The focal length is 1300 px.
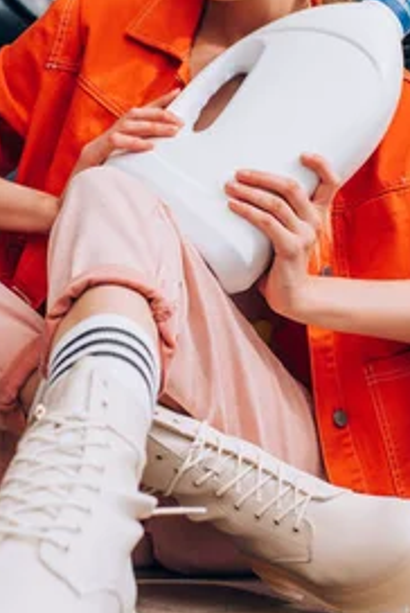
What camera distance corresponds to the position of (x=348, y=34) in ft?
4.27

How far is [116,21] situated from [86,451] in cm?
79

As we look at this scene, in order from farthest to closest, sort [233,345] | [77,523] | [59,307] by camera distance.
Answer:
[233,345] → [59,307] → [77,523]

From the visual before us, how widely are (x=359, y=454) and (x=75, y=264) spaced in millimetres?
469

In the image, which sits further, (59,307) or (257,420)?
(257,420)

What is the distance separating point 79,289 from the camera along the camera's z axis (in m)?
1.03

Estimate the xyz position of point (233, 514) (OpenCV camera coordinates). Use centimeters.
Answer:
(3, 19, 120)

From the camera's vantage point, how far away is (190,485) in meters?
1.18

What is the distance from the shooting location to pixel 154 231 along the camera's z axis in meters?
1.12

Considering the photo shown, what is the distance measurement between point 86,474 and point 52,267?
10.0 inches

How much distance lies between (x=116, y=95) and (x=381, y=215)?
1.10 ft

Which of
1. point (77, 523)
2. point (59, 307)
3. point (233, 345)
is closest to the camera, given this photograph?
point (77, 523)

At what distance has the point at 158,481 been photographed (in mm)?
1175

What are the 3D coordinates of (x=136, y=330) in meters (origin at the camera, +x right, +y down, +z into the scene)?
(-0.05, 0.02, 1.00)

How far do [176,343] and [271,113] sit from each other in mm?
252

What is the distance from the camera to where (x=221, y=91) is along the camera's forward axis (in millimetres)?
1418

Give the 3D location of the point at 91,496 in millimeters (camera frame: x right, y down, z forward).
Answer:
(-75, 126, 869)

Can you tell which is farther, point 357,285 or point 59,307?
point 357,285

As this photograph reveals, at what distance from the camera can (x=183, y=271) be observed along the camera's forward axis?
1.19 meters

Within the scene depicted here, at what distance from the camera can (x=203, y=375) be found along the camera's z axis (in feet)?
4.10

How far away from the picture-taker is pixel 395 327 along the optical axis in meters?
1.33

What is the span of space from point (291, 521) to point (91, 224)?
13.1 inches

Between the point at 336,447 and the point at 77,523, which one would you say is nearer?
the point at 77,523
